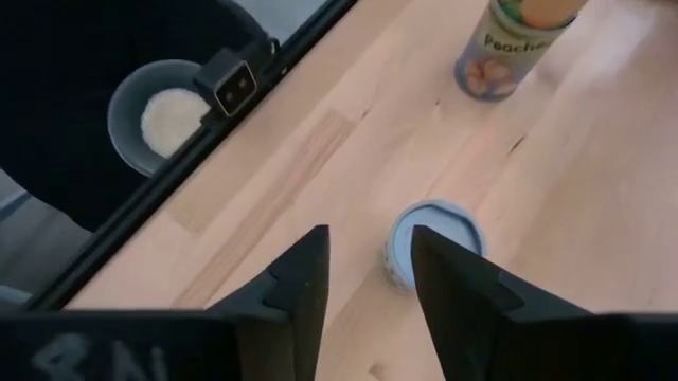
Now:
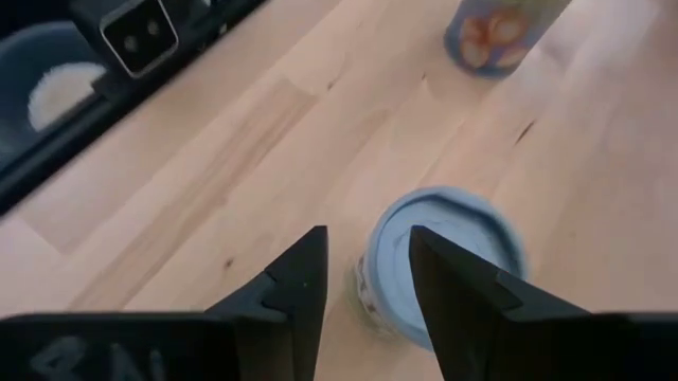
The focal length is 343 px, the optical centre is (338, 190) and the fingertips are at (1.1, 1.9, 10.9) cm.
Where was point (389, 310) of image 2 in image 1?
[403, 274]
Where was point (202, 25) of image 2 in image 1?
[271, 71]
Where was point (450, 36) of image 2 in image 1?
[458, 69]
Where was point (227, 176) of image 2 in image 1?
[293, 185]
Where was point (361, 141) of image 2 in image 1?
[388, 155]
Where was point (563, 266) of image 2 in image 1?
[536, 252]
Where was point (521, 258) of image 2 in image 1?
[482, 249]
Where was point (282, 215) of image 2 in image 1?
[332, 212]
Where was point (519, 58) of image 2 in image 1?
[512, 88]
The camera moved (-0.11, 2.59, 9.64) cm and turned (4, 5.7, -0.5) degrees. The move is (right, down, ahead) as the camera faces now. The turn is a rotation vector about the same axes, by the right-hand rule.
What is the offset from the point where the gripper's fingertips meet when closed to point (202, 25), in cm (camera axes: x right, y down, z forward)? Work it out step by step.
Same point in image 1: (271, 71)
Lens distortion: small
Without the rotation = (271, 71) rotated by (-4, -5.7, 0.5) degrees = (238, 94)
Parallax in y = 94 − 25 = 69 px
Pixels from centre = 94 − 190 = -96 px
Depth = (focal length × move down − pixels from centre × move ahead) ÷ parallax = (343 × 2.59 − (-96) × 9.64) ÷ 69 = (888.37 − (-925.44)) ÷ 69 = 1813.81 ÷ 69 = 26.3 cm
Right of the camera ≈ -10.5 cm
Down from the camera ≈ -12.8 cm
Offset = (right, down, depth) − fingertips = (-10.5, -12.8, 26.3) − (1.1, 1.9, 10.9) = (-11.6, -14.7, 15.4) cm
Is that point where the fingertips would close? no
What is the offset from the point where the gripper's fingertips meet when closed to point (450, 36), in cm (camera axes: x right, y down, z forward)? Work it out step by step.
Same point in image 1: (458, 69)
Lens distortion: small
Without the rotation = (458, 69) rotated by (-4, -5.7, 0.5) degrees = (420, 99)
Parallax in y = 99 − 36 = 63 px
Pixels from centre = 99 − 190 = -91 px
Depth = (focal length × move down − pixels from centre × move ahead) ÷ parallax = (343 × 2.59 − (-91) × 9.64) ÷ 63 = (888.37 − (-877.24)) ÷ 63 = 1765.61 ÷ 63 = 28.0 cm
Right of the camera ≈ 9.2 cm
Down from the camera ≈ -12.7 cm
Offset = (right, down, depth) − fingertips = (9.2, -12.7, 28.0) − (1.1, 1.9, 10.9) = (8.1, -14.6, 17.1) cm
Is that point where the fingertips would close? no
